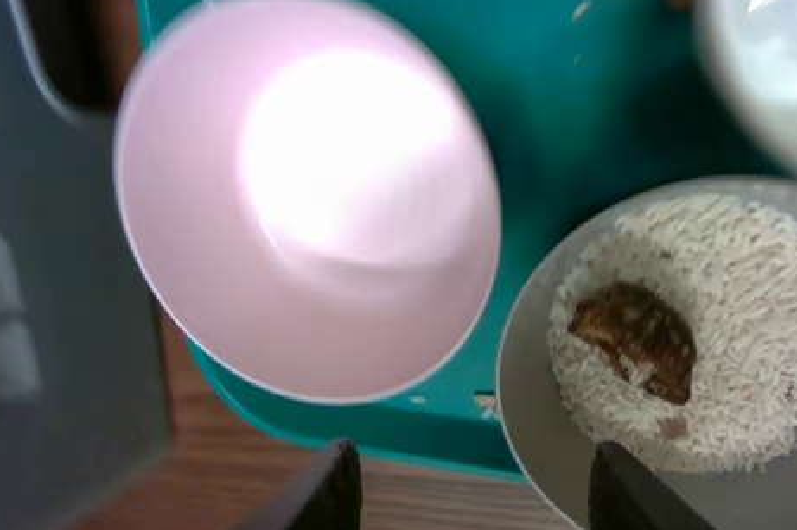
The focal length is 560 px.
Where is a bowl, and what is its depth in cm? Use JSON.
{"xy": [310, 199], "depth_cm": 20.7}
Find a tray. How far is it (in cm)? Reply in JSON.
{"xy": [605, 119], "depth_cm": 17.8}
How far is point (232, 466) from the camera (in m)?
0.266
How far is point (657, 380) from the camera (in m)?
0.177
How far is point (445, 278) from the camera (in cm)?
18.9
